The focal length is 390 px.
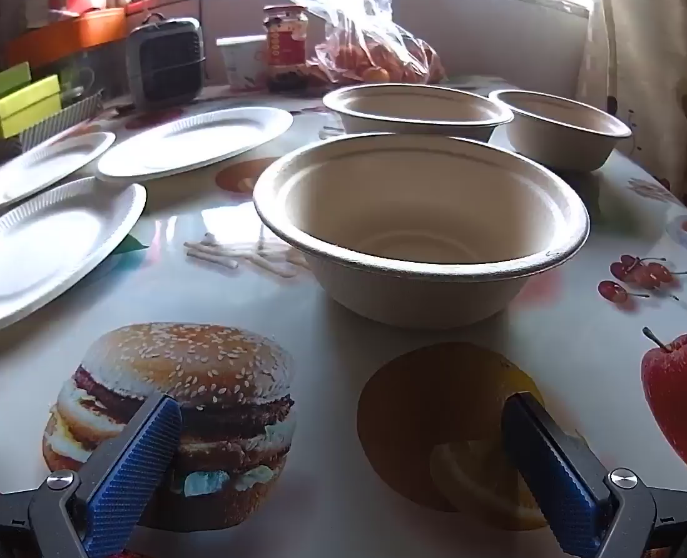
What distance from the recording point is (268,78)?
1.683 feet

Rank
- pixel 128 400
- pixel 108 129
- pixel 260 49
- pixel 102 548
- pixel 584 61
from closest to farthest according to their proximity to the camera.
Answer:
pixel 102 548 → pixel 128 400 → pixel 108 129 → pixel 260 49 → pixel 584 61

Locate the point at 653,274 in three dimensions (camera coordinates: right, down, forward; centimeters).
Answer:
(17.9, -0.3, 16.9)

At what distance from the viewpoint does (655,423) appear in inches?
3.99

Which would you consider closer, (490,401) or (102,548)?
(102,548)

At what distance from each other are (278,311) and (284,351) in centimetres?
2.1

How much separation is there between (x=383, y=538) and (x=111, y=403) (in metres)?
0.102

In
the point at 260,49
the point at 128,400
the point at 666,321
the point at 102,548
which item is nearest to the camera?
the point at 102,548

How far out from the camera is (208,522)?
0.086m

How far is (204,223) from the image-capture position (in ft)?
0.688

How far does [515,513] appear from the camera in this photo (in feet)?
0.284

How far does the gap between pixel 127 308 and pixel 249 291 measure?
5.8cm

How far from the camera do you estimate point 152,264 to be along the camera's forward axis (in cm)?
17.9

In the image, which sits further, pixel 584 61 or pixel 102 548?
pixel 584 61

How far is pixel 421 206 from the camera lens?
0.194 metres

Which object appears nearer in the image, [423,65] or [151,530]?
[151,530]

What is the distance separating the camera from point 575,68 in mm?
639

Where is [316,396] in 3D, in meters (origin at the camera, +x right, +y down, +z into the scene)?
(-0.009, 0.039, 0.122)

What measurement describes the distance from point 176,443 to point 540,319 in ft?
0.478

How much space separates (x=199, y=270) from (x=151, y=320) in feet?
0.120

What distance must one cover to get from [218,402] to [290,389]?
25 mm

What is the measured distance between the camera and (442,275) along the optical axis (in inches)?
3.82

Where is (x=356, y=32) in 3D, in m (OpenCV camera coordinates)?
(0.021, -0.366, 0.489)
